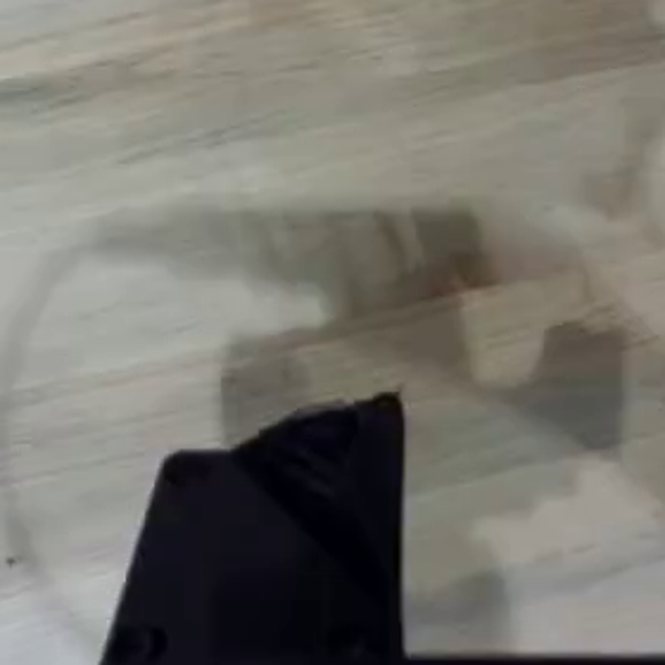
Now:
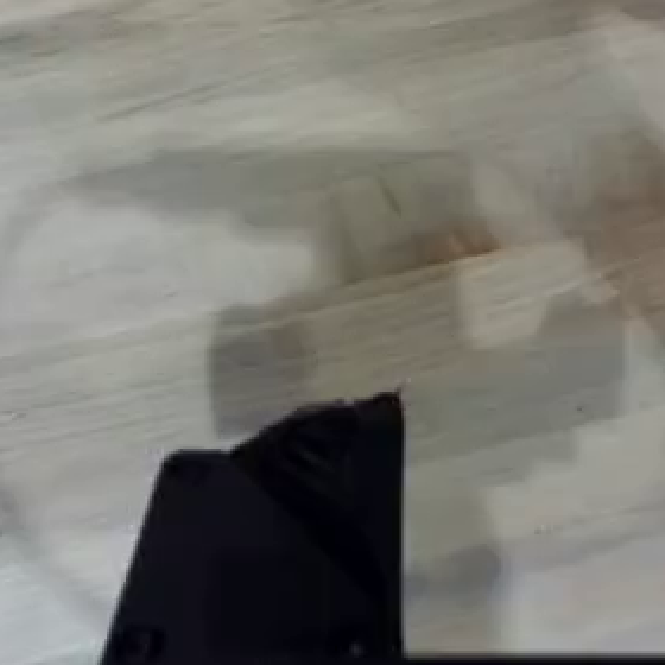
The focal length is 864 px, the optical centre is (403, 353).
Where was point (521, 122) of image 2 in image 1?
[518, 161]
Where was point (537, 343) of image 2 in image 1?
[538, 373]
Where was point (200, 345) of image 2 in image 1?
[212, 375]
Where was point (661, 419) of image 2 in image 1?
[662, 447]
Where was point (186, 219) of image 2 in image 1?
[198, 256]
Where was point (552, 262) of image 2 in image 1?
[551, 294]
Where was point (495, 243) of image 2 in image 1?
[495, 277]
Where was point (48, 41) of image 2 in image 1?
[70, 90]
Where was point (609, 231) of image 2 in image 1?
[605, 264]
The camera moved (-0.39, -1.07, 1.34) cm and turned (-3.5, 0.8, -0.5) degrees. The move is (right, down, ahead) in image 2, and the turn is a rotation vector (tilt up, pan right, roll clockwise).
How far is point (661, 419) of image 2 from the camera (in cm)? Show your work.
Same point in image 1: (662, 447)
Lens distortion: small
Without the rotation = (662, 447) rotated by (3.5, -0.8, 0.5) degrees = (647, 396)
Shift in y = 396 - 419 = -23 px
Pixels from centre = 396 - 353 = 43 px
Depth = (focal length · move down - pixels from centre · move ahead) / shift = (864 · (-1.07) - 43 · 1.34) / (-23) = (-924.48 - 57.62) / (-23) = -982.1 / (-23) = 42.7 cm
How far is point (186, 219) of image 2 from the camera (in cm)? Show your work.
Same point in image 1: (198, 256)
Lens distortion: small
Without the rotation = (198, 256) rotated by (3.5, -0.8, 0.5) degrees = (184, 200)
Shift in y = 200 - 219 = -19 px
Pixels from centre = 200 - 353 = -153 px
Depth = (focal length · move down - pixels from centre · move ahead) / shift = (864 · (-1.07) - (-153) · 1.34) / (-19) = (-924.48 - (-205.02)) / (-19) = -719.46 / (-19) = 37.9 cm
